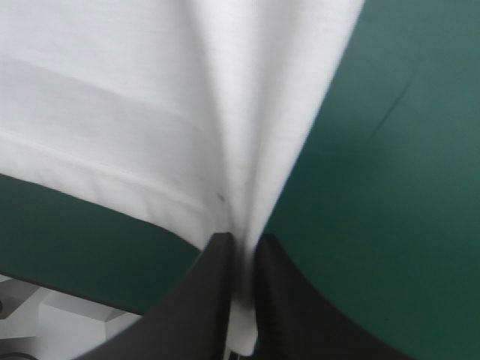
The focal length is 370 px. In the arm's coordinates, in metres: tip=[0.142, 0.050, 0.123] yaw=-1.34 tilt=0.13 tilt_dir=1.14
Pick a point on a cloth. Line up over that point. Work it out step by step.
Cloth: at (150, 97)
Spot straight below the gripper: (243, 259)
Gap right in the image ≈ -0.047 m
Gap up in the image ≈ 0.046 m
Image right, in the arm's axes = (cos(yaw), sin(yaw)) = (cos(-1.34), sin(-1.34)) = (0.229, -0.973)
Image up, in the arm's axes = (-sin(yaw), cos(yaw)) = (0.973, 0.229)
Move = gap right · image right + gap up · image up = -0.047 · (0.229, -0.973) + 0.046 · (0.973, 0.229) = (0.034, 0.056) m
Target = tip + move = (0.142, 0.050) + (0.034, 0.056) = (0.176, 0.106) m
Length of the move = √(0.034² + 0.056²) = 0.066 m
Lined up before the move (within 0.02 m)? 0.066 ≥ 0.02, so no
